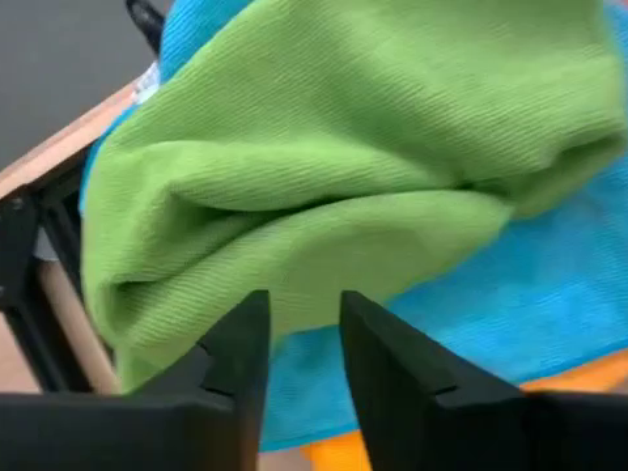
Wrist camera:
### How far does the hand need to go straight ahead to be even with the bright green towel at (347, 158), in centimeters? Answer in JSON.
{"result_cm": 7.2}

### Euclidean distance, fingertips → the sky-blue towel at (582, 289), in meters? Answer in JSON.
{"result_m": 0.154}

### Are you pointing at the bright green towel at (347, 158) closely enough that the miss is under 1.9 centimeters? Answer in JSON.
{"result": false}

